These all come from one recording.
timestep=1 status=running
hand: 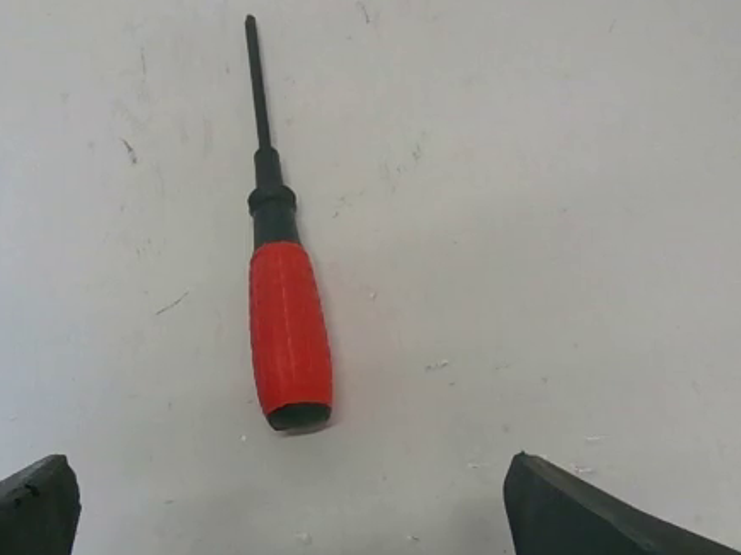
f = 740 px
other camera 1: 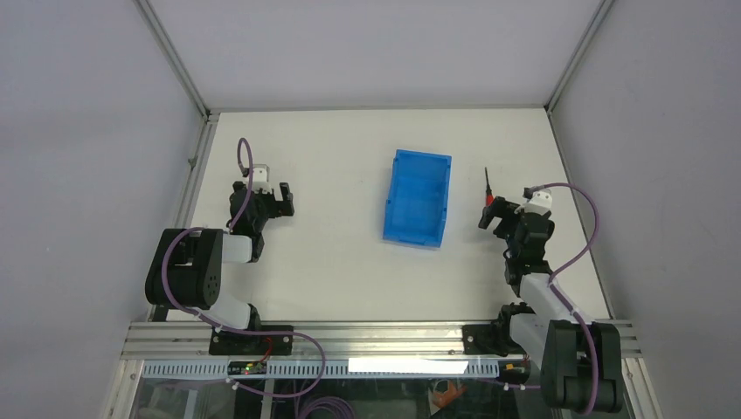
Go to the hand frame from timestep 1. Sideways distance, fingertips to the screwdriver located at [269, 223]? left 0.8cm
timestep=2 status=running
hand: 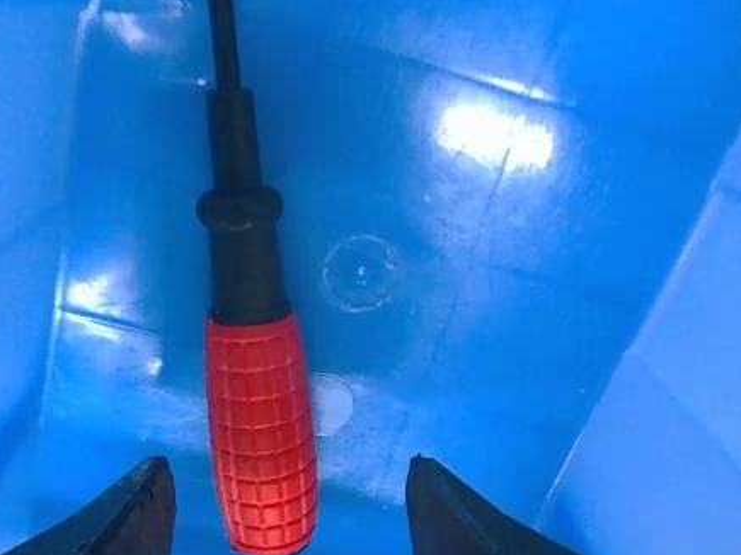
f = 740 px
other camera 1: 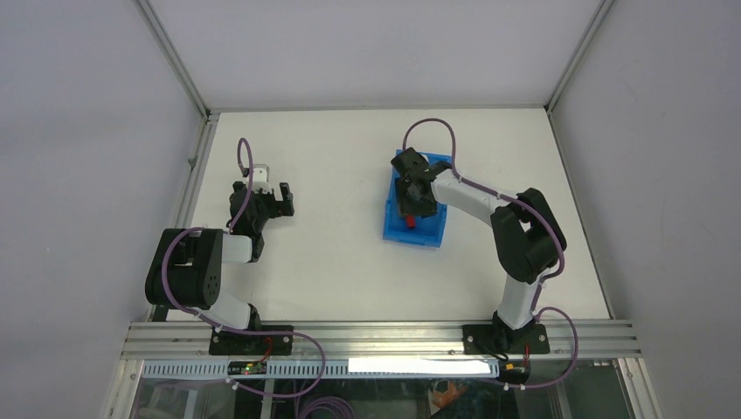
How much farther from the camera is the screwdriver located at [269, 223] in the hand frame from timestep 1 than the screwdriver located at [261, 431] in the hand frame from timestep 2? 7.8cm
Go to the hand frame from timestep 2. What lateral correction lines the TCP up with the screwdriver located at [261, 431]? left 0.7cm
